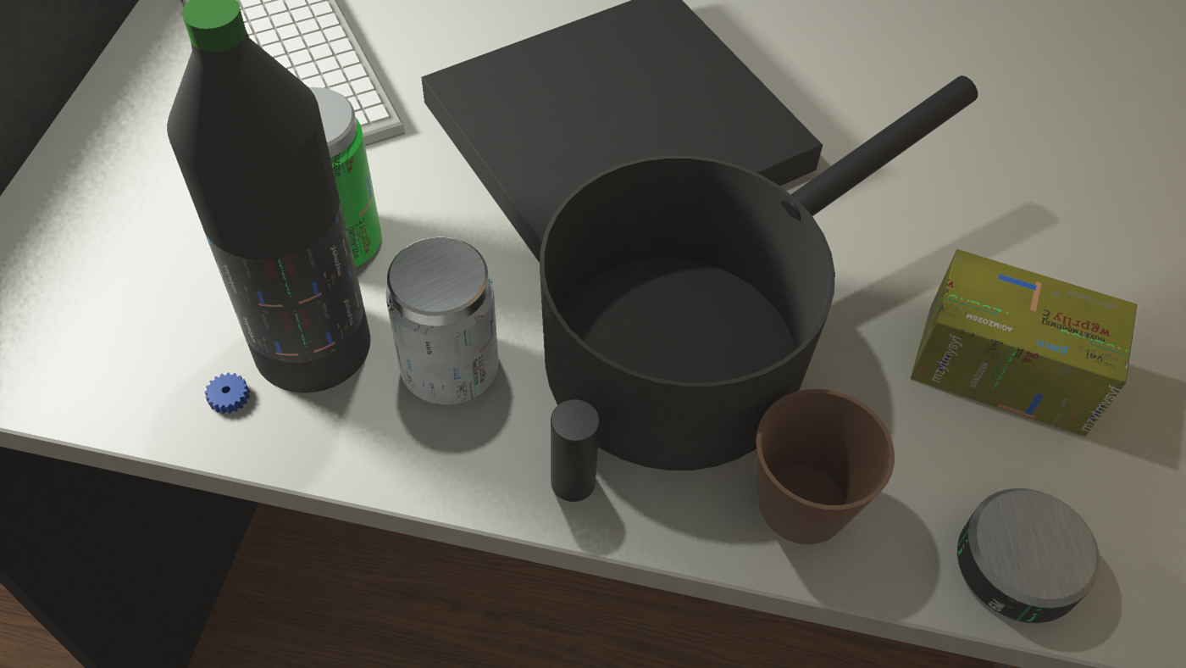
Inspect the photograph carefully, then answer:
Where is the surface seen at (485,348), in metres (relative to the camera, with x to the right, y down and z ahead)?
(-0.075, 0.010, 0.792)

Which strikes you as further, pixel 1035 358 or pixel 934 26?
pixel 934 26

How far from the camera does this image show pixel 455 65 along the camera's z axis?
993 mm

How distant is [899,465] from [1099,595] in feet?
0.50

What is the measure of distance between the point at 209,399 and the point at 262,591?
0.83 metres

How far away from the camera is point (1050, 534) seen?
29.26 inches

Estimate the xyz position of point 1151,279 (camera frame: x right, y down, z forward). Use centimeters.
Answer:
(45.3, -4.4, 91.7)

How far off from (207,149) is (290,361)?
20.2 centimetres

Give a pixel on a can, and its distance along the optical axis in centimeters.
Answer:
(1028, 555), 73.4 centimeters

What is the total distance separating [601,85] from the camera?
0.98 metres

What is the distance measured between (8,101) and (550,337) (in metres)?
0.51

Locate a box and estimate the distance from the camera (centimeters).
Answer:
[610,108], 96.8 centimeters

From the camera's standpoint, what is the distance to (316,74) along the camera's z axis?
3.292 feet

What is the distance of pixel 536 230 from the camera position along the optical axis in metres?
0.89

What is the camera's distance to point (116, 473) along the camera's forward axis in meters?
1.21

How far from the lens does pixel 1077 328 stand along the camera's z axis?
0.79 m

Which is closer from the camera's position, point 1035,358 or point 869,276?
point 1035,358

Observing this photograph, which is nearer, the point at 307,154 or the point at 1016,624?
the point at 307,154

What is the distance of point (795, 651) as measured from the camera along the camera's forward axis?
1.54 m
